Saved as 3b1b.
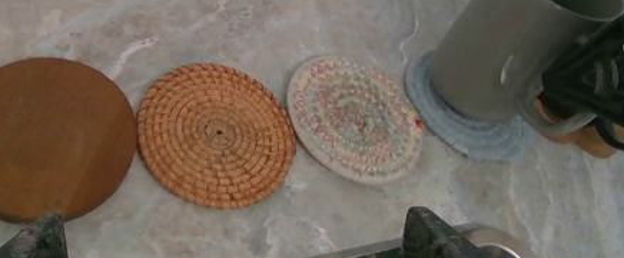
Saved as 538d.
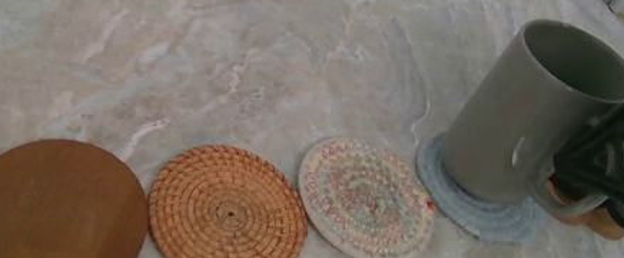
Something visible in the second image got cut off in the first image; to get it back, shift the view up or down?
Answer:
up
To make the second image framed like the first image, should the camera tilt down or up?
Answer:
down
